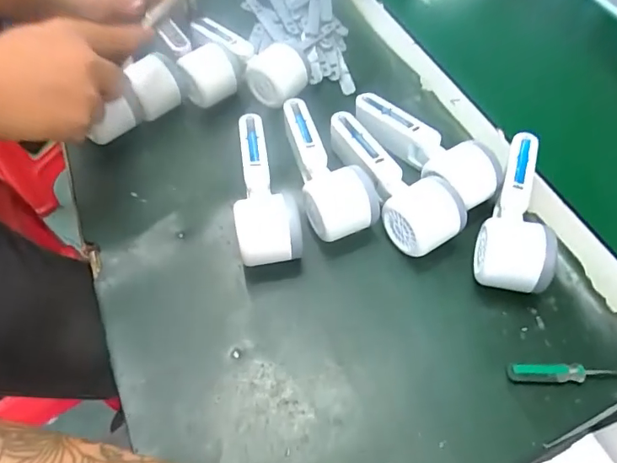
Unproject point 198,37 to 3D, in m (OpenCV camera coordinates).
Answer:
(-0.133, -0.235, 0.594)

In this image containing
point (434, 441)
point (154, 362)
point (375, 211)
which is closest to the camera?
point (434, 441)

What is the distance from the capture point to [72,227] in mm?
1413

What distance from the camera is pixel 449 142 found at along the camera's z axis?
48.0 centimetres

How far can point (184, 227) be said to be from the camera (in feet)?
1.511

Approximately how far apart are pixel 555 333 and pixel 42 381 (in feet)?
1.672

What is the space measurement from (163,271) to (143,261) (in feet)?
0.068

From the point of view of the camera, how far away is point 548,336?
1.355ft

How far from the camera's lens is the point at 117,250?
0.447 m

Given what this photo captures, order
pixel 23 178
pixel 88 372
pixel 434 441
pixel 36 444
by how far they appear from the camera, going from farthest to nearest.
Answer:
1. pixel 23 178
2. pixel 88 372
3. pixel 434 441
4. pixel 36 444

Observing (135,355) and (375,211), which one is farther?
(375,211)

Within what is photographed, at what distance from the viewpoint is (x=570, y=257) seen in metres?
0.439

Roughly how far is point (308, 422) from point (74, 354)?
0.300 m

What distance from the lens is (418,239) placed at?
429 millimetres

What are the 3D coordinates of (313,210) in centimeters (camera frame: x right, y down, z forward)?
(0.4, -1.9, 44.1)

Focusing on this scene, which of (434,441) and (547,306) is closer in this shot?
(434,441)

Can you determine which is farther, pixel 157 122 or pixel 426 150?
pixel 157 122

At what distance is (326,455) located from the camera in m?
0.353

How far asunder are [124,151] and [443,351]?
38.2 centimetres

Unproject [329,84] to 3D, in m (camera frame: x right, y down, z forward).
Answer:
(0.025, -0.179, 0.599)

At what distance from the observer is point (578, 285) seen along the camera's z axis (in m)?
0.429

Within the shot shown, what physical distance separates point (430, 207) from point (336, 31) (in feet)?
1.066

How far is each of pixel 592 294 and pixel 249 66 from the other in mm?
423
